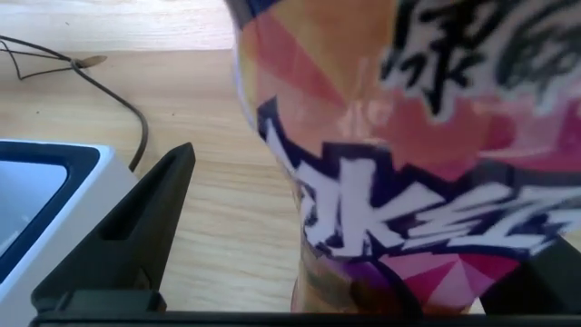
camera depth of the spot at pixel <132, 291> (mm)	63
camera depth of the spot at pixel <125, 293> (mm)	62
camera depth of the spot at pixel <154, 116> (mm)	272
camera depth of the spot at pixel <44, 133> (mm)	292
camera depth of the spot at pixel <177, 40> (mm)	375
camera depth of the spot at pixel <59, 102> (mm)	330
